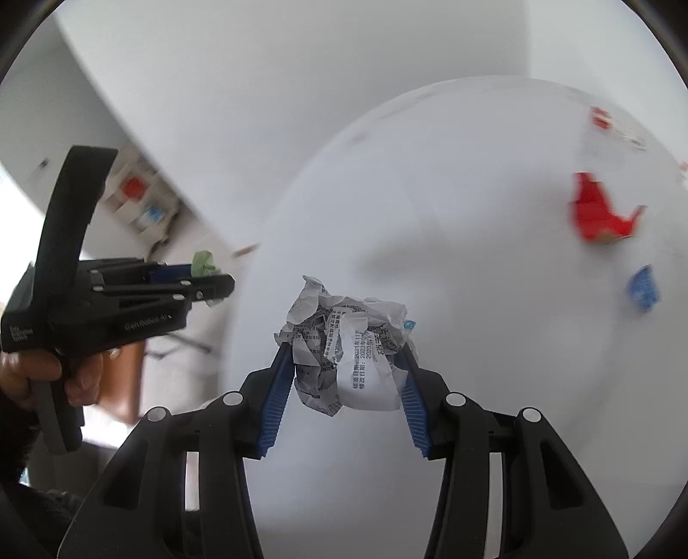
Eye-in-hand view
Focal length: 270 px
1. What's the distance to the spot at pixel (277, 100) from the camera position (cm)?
76.8
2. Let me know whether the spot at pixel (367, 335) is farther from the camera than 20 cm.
no
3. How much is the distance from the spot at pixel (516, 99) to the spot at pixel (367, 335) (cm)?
62.0
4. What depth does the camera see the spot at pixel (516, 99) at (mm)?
378
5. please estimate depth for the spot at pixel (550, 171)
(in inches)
10.5
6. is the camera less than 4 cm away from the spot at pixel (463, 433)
no
